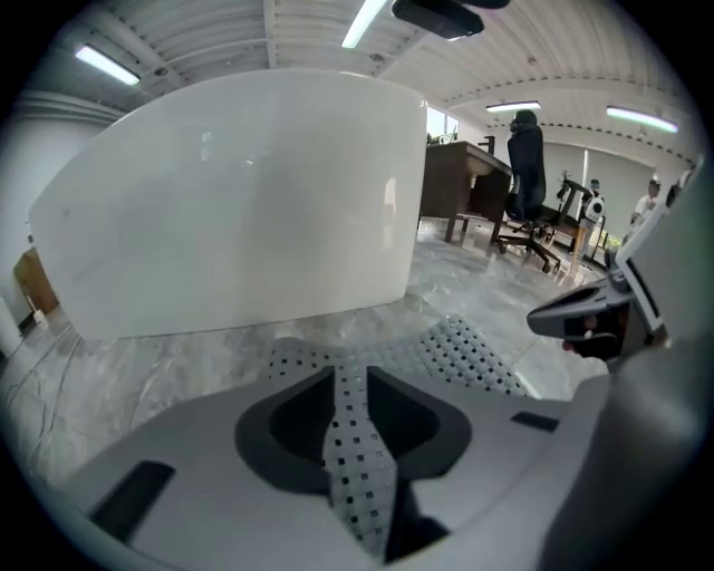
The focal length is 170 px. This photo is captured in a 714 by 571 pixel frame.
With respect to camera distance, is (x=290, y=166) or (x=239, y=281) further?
(x=239, y=281)

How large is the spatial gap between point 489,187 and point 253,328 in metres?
2.045

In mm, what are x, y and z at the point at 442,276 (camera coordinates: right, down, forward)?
(380, -40, 679)

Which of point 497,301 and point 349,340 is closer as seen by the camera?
point 349,340

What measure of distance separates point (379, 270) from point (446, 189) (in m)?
1.125

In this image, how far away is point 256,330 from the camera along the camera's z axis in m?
0.385

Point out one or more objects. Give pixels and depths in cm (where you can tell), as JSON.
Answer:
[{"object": "white bathtub", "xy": [247, 201], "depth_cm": 27.3}, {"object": "mat", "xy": [474, 354]}]

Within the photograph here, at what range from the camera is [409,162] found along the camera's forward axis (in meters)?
0.343

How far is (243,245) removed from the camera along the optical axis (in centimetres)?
31.0

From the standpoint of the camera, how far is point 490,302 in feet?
1.675

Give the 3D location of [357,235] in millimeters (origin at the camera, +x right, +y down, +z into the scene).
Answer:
(7, -116, 385)

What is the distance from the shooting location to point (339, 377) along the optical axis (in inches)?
11.41

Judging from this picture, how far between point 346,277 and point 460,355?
1.062ft

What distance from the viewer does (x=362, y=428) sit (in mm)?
209

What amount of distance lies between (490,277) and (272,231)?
0.916 metres

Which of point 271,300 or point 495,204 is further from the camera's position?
point 495,204

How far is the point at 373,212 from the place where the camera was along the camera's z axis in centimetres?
37.0

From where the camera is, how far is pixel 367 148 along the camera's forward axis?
29.5 cm
